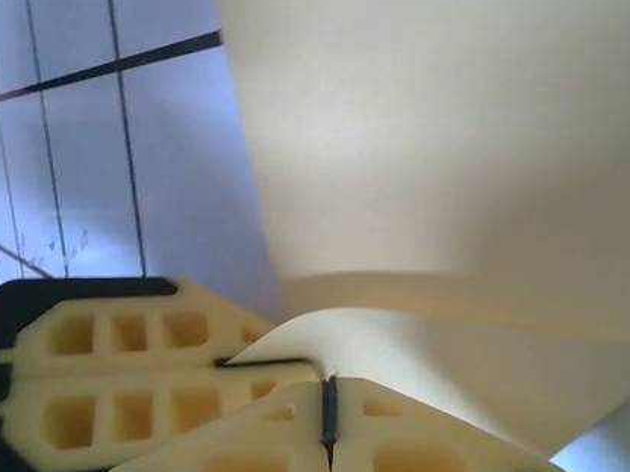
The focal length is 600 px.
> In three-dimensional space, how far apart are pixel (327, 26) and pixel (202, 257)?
approx 9 cm
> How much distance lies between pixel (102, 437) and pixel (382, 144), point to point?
It comes to 8 cm.
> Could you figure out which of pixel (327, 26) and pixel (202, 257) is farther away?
I think pixel (202, 257).
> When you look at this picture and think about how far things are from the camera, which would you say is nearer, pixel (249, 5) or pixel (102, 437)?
Pixel (102, 437) is in front.
